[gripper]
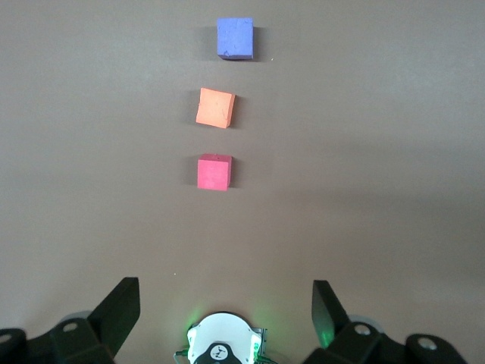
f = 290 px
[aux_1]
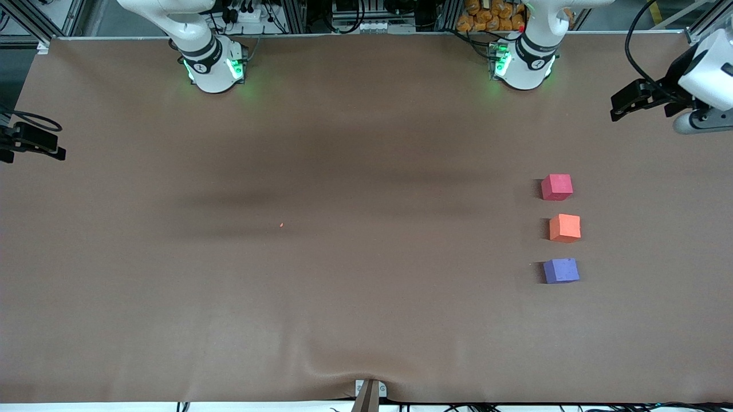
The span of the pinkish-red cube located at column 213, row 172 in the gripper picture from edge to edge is 6.6 centimetres.
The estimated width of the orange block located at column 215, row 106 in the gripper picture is 6.3 centimetres.
